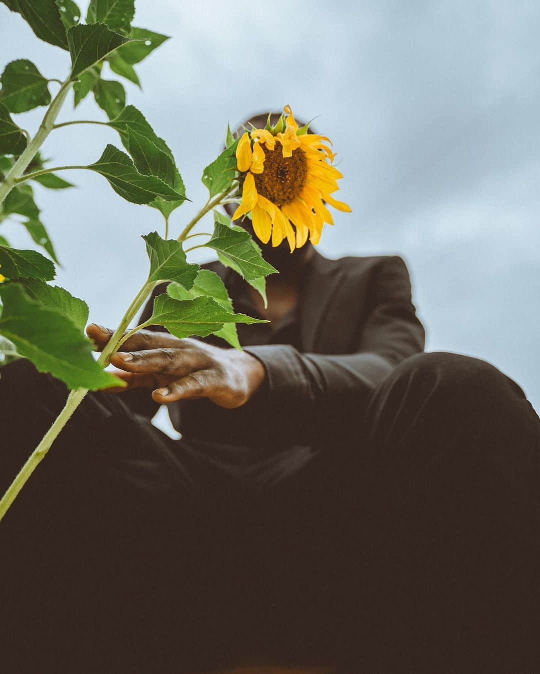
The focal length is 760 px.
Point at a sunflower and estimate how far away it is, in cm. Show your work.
Location: (286, 182)
Endpoints: (284, 108), (298, 247)
Size in the image = √((298 − 284)² + (247 − 108)²) = 140 px
Real size ≈ 12.7 cm
Distance = focal length × real size / size in the image = 760 × 12.7 / 140 = 68.9 cm
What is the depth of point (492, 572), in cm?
70.8
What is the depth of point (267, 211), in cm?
66.9
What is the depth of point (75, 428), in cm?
82.7
